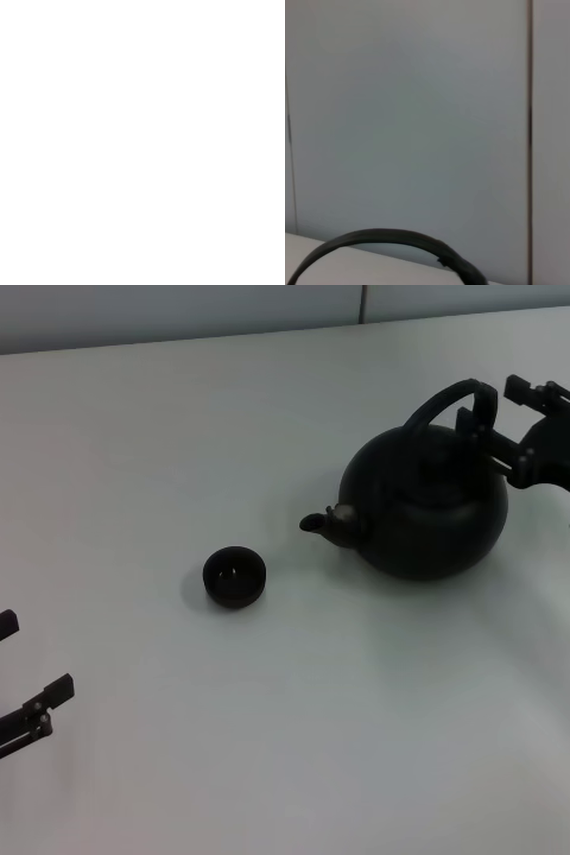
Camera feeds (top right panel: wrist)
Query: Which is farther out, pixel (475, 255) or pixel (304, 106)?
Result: pixel (304, 106)
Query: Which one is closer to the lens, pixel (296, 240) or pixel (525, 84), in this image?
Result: pixel (525, 84)
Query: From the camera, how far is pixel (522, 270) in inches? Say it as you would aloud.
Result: eighteen inches
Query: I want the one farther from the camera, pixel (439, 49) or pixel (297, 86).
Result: pixel (297, 86)
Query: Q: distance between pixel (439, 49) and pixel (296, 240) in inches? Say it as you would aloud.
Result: fifteen inches
